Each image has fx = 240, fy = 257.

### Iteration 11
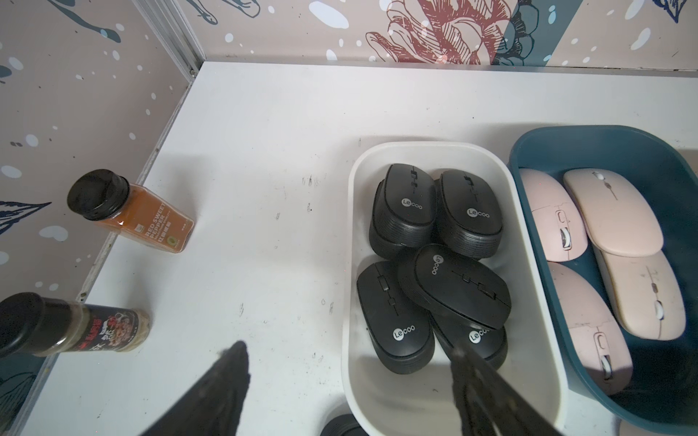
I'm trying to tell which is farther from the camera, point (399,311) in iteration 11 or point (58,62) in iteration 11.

Point (58,62) in iteration 11

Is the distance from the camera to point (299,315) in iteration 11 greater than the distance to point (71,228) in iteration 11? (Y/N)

N


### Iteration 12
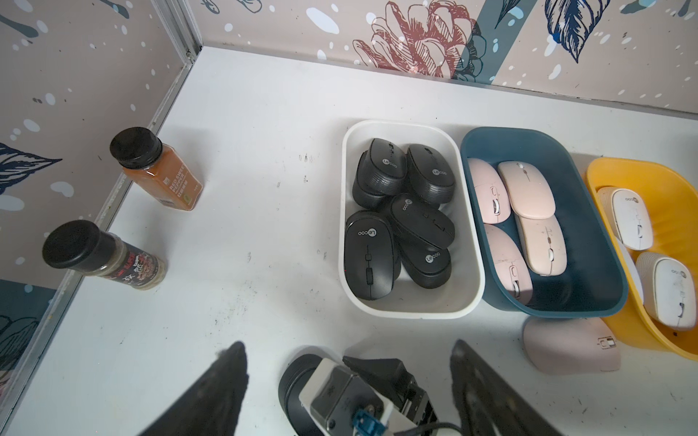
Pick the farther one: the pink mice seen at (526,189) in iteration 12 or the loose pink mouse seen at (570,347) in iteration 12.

The pink mice

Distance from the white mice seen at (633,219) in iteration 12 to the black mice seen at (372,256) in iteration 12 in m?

0.406 m

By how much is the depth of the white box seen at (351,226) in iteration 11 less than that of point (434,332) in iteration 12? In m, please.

0.072 m

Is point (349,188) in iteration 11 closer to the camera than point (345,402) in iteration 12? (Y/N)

N

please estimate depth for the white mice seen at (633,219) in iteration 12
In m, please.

0.360 m

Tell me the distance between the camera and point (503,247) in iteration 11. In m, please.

0.240 m

